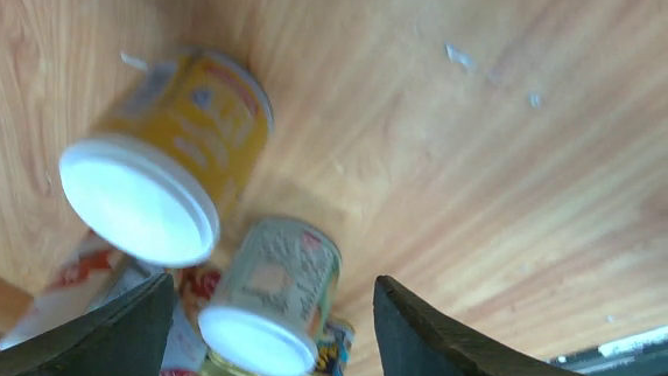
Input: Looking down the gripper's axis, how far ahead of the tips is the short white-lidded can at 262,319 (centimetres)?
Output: 3.2 centimetres
